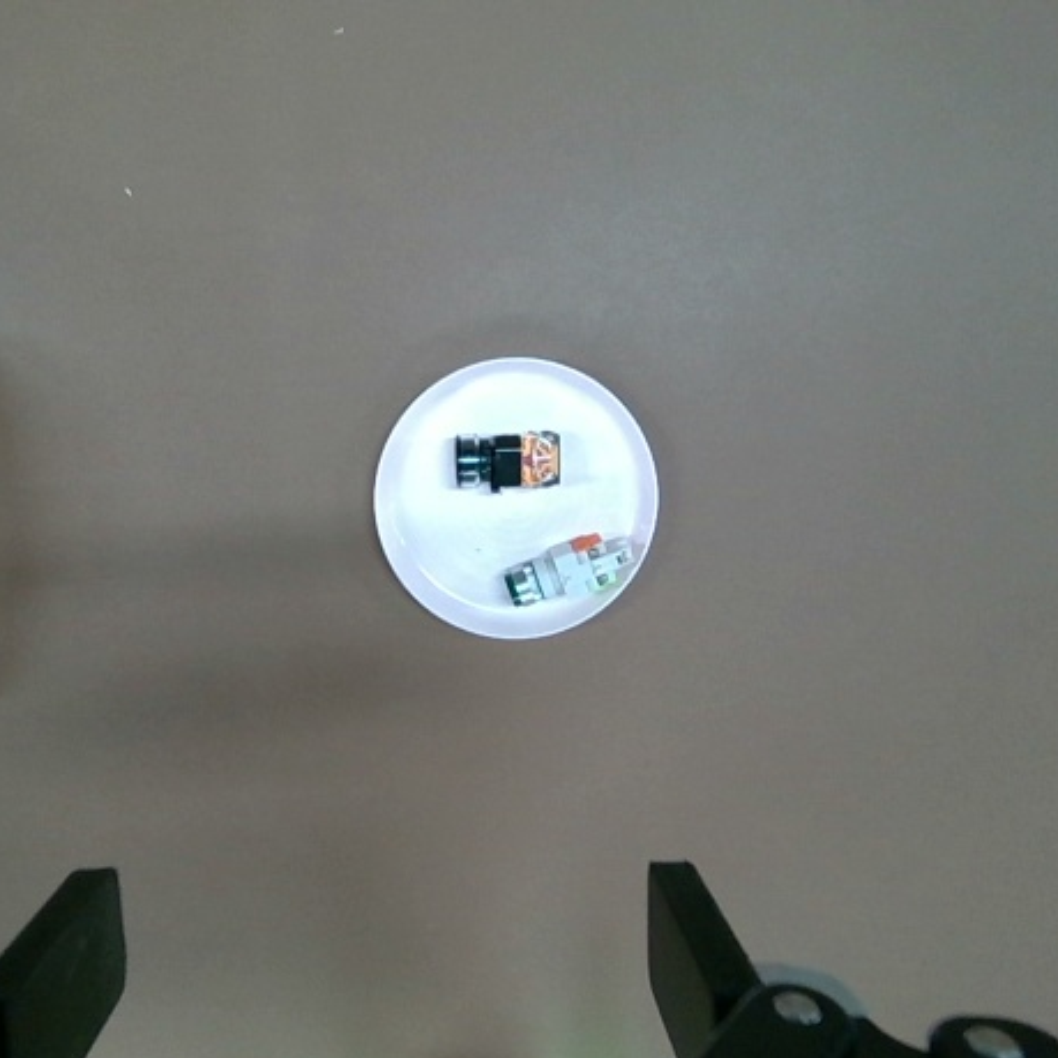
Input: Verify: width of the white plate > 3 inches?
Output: yes
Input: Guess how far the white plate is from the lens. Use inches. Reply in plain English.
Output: It's about 23.7 inches away.
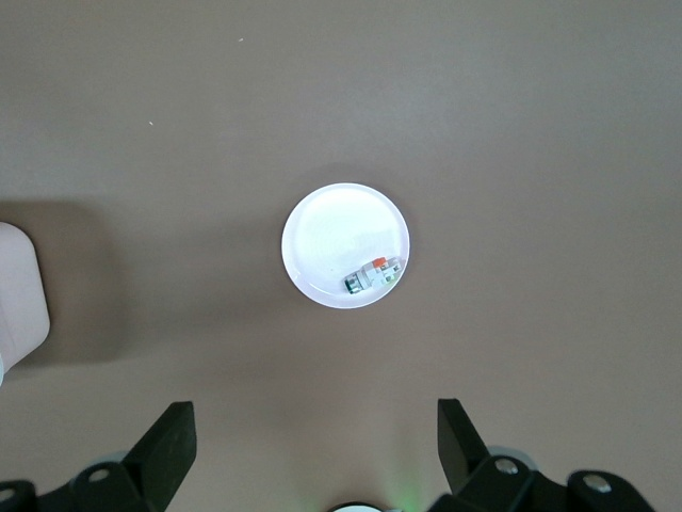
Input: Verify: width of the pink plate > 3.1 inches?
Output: yes
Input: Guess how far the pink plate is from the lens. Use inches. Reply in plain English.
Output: It's about 23.7 inches away.
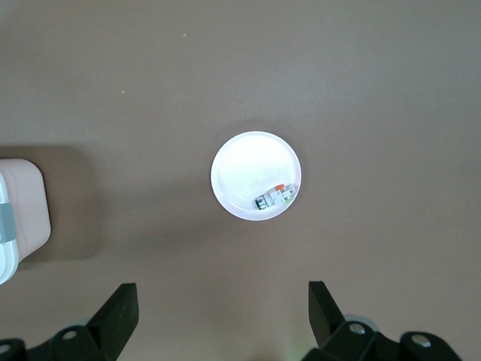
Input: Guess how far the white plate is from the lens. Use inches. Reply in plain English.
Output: It's about 23.8 inches away.
